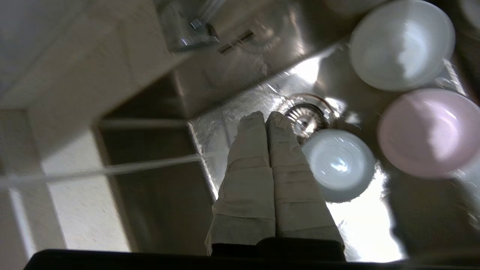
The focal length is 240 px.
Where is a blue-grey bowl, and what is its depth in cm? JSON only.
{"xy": [337, 162], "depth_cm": 43.5}
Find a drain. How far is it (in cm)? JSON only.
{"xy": [308, 114], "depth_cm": 45.4}
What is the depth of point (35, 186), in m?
0.415
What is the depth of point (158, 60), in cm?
31.2
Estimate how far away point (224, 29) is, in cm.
27.7
